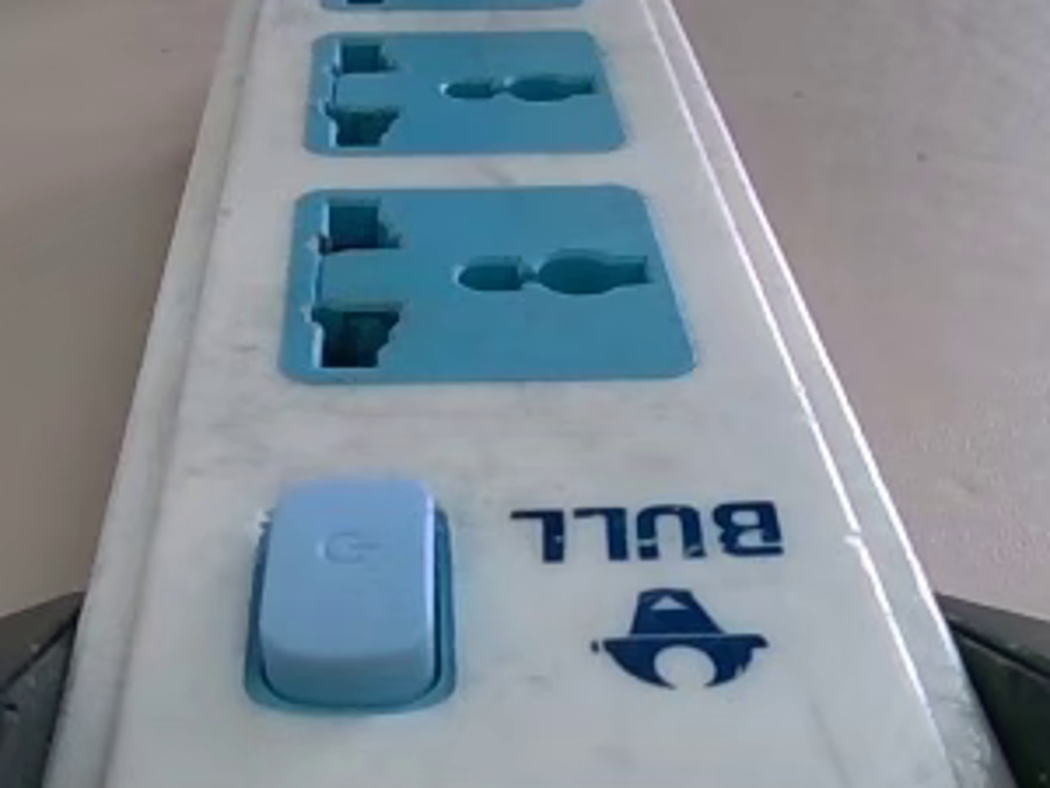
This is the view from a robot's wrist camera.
**Question:** If the switch were slid straight up to the top edge of the photo, would it still be in the right half?
A. yes B. no
**Answer:** B. no

**Question:** Which half of the picture would contain the switch, right or left, after a flip that keeps the top and bottom edges where they are?
A. left B. right
**Answer:** B. right

